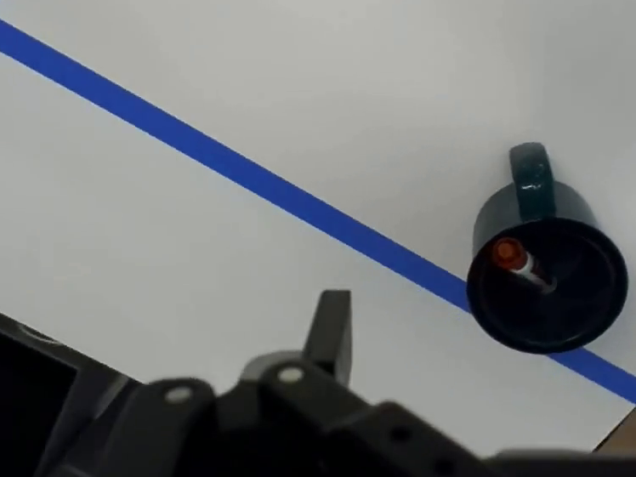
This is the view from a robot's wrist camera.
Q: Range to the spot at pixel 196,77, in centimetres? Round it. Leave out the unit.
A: 49
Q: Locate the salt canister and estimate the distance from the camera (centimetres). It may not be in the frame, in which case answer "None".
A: None
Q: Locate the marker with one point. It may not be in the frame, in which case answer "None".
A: 510,255
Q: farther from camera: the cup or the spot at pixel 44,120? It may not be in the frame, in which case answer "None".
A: spot at pixel 44,120
